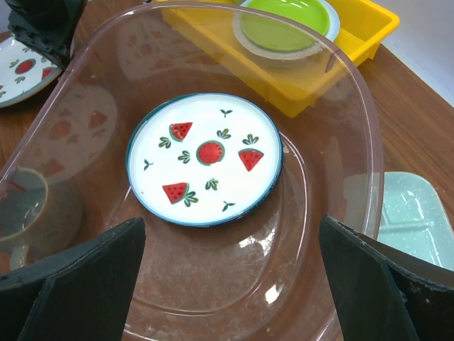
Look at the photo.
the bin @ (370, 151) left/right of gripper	right
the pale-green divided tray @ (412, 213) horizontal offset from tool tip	0.229m to the right
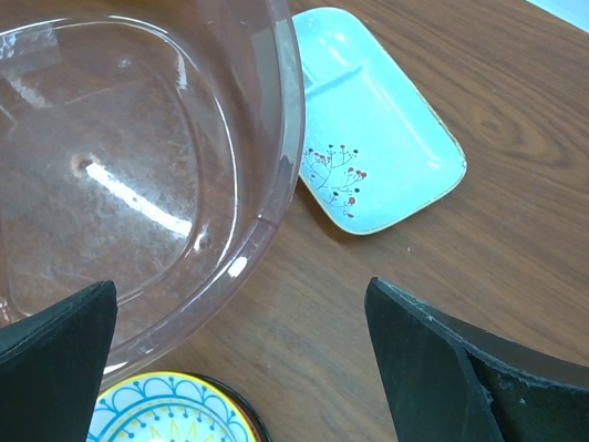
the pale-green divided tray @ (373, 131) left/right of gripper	right
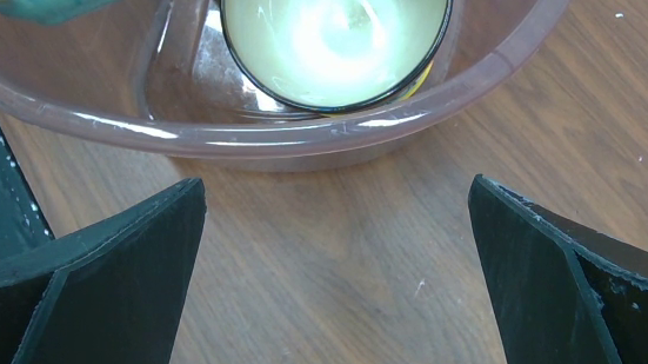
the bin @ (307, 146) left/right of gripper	left
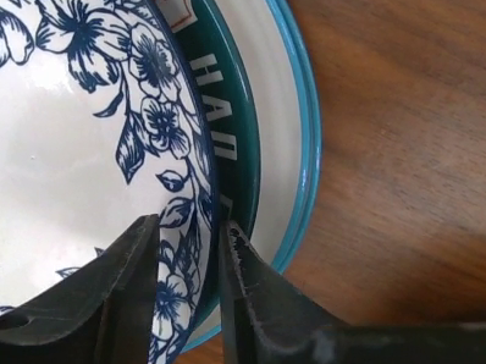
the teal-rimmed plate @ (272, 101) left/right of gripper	right
